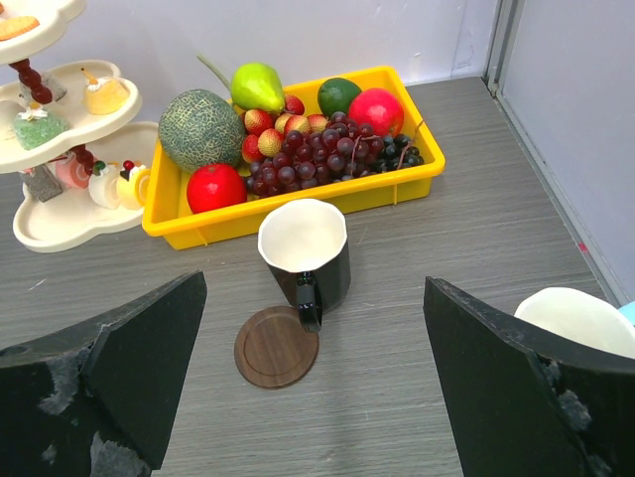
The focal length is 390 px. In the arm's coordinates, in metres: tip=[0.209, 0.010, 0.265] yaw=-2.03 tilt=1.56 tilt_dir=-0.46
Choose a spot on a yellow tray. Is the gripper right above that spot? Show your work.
Yellow tray: pixel (232, 218)
Going straight down, the gripper lands at: (363, 436)
Offset right in the picture: about -0.135 m
Offset up in the picture: about 0.228 m
Picture right, in the arm's axes = (cos(yaw), sin(yaw)) = (cos(-2.03), sin(-2.03)) = (-0.443, -0.896)
Picture up, in the arm's axes = (-sin(yaw), cos(yaw)) = (0.896, -0.443)
Move = offset right * picture right + offset up * picture up = -0.135 * (-0.443, -0.896) + 0.228 * (0.896, -0.443) = (0.264, 0.020) m
Goal = tip + move = (0.209, 0.010) + (0.264, 0.020) = (0.473, 0.030) m
Length of the move = sqrt(0.264^2 + 0.020^2) = 0.265 m
Lined up (within 0.02 m)? 0.265 >= 0.02, so no
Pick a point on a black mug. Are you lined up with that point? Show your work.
Black mug: pixel (303, 238)
Going straight down, the gripper lands at: (363, 436)
Offset right in the picture: about -0.041 m
Offset up in the picture: about 0.159 m
Picture right, in the arm's axes = (cos(yaw), sin(yaw)) = (cos(-2.03), sin(-2.03)) = (-0.443, -0.896)
Picture up, in the arm's axes = (-sin(yaw), cos(yaw)) = (0.896, -0.443)
Move = offset right * picture right + offset up * picture up = -0.041 * (-0.443, -0.896) + 0.159 * (0.896, -0.443) = (0.161, -0.034) m
Goal = tip + move = (0.209, 0.010) + (0.161, -0.034) = (0.370, -0.024) m
Length of the move = sqrt(0.161^2 + (-0.034)^2) = 0.165 m
Lined up (within 0.02 m)? 0.165 >= 0.02, so no
